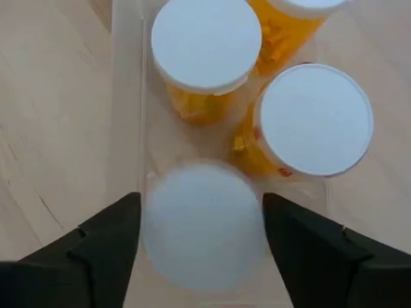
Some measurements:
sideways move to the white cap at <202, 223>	Left by 0.3 cm.
